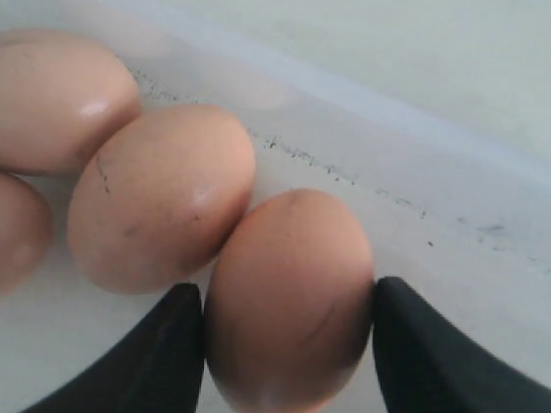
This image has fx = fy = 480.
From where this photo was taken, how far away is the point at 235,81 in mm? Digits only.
166

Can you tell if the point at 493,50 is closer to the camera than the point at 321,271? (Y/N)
N

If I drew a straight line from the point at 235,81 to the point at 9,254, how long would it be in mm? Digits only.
87

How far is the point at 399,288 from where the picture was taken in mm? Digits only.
109

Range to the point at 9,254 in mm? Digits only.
131

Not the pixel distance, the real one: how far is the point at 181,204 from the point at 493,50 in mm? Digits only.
116

